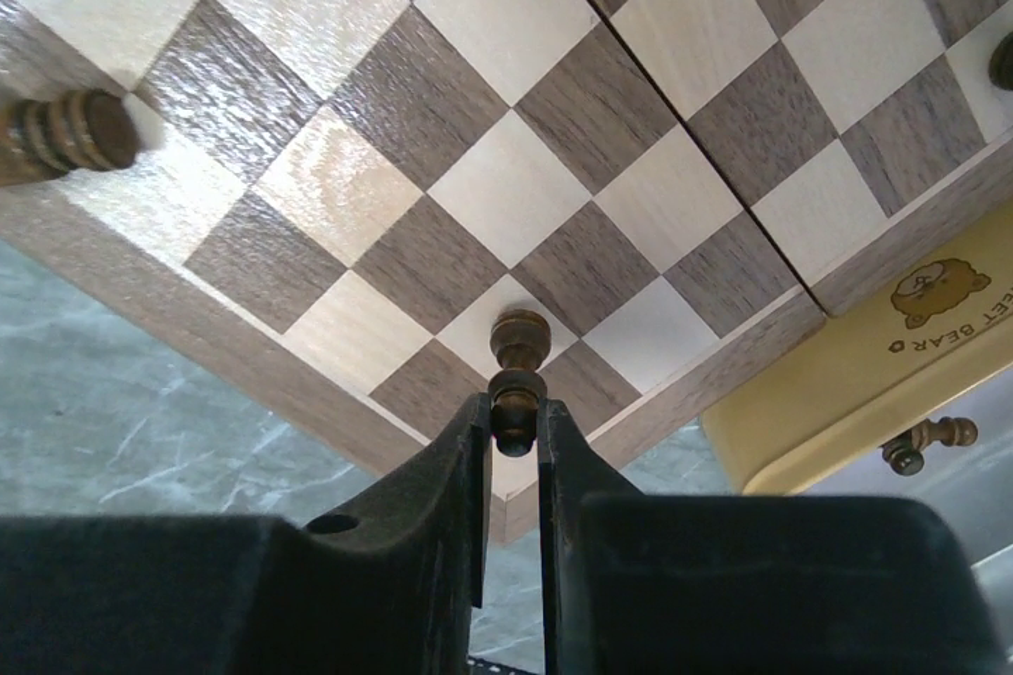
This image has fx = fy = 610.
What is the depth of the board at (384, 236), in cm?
16.3
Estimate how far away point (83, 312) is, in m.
0.189
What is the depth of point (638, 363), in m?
0.188
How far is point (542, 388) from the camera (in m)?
0.144
